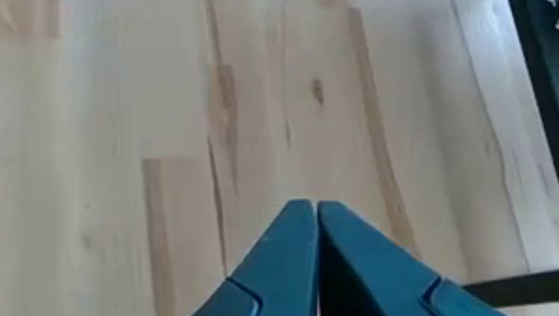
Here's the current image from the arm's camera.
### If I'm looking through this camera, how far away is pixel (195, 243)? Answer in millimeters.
Roughly 372 mm from the viewpoint.

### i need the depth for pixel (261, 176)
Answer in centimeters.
40.0 cm from the camera.

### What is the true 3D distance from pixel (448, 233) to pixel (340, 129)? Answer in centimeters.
The distance is about 10.6 cm.

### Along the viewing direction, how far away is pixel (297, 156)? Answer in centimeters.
I'd say 41.3 cm.

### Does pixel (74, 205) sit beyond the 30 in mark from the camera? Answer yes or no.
No

